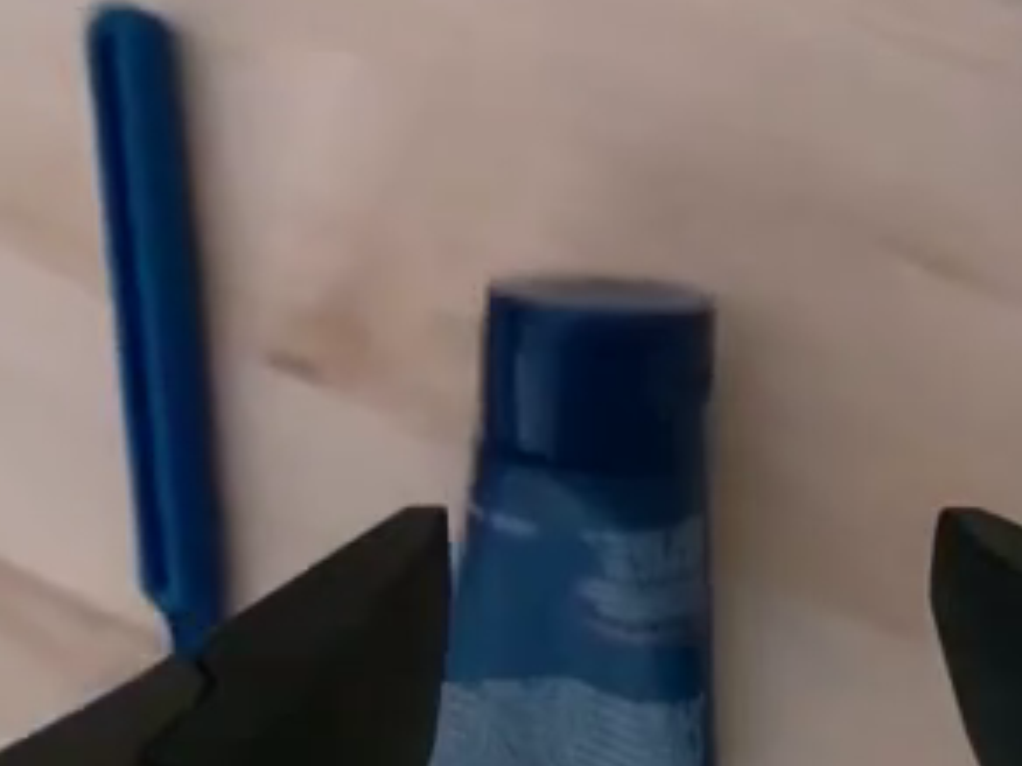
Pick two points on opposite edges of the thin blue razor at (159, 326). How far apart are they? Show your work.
Real size ≈ 1.2 cm
Endpoints: (118, 330), (206, 322)
Size in the image = √((206 - 118)² + (330 - 322)²) = 88 px
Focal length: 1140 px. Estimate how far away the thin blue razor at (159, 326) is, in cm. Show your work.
Depth = focal length · real size / size in the image = 1140 · 1.2 / 88 = 15.5 cm
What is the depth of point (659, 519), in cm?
13.3
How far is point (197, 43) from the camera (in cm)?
16.6
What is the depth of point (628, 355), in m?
0.13
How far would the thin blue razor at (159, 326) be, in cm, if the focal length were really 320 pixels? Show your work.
Depth = focal length · real size / size in the image = 320 · 1.2 / 88 = 4.4 cm
